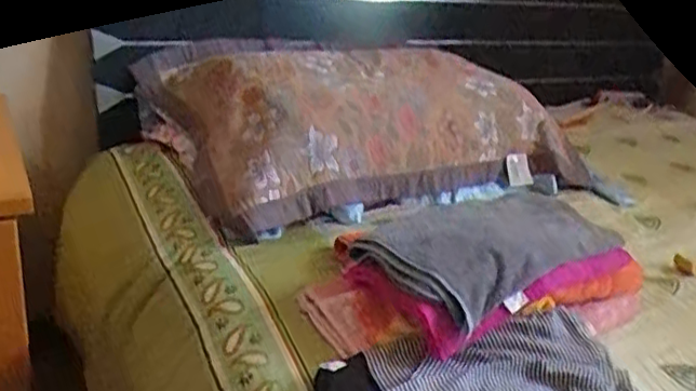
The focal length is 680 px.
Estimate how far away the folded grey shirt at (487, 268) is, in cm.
81.0
